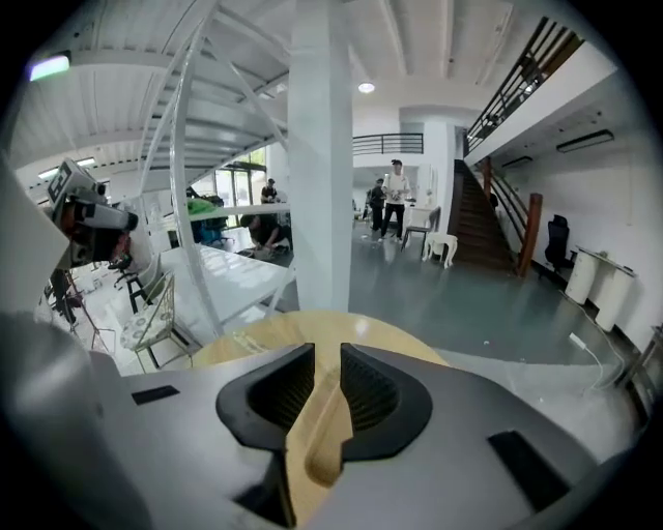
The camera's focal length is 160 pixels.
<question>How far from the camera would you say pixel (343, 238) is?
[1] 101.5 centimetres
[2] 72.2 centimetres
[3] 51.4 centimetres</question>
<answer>[2]</answer>
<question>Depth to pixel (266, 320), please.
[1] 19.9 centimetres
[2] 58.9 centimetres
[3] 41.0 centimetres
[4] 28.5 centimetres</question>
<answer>[3]</answer>
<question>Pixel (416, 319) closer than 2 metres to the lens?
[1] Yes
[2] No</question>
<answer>[1]</answer>
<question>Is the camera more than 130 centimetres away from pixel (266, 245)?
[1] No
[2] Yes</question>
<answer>[2]</answer>
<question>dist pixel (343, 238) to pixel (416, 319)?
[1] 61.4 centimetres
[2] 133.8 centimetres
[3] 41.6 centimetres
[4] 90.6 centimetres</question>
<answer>[4]</answer>
